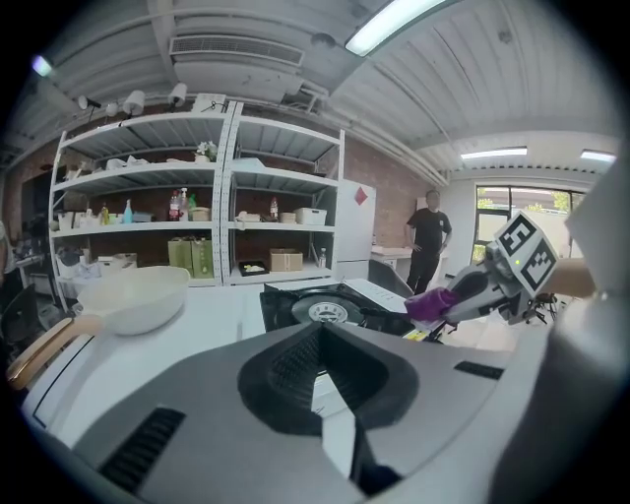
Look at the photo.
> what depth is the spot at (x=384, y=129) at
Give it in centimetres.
212.9 centimetres.
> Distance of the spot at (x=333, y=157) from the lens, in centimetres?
The depth is 197.2 centimetres.
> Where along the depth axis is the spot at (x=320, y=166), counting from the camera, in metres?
It's about 1.912 metres away.
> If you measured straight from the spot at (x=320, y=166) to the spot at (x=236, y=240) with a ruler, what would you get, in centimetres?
I'd say 146.9 centimetres.
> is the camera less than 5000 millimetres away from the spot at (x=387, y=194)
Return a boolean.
true
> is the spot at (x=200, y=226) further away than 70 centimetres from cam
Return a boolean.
true
